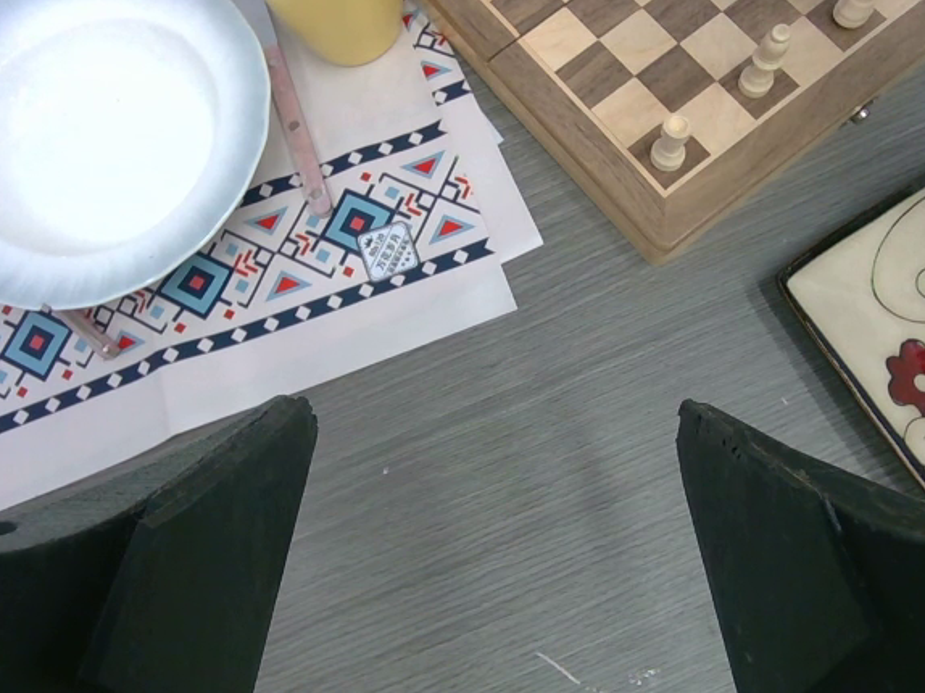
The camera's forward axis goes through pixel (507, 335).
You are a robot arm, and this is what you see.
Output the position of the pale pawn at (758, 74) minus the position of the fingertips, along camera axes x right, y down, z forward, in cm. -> 13.0, -14.9, 16.7
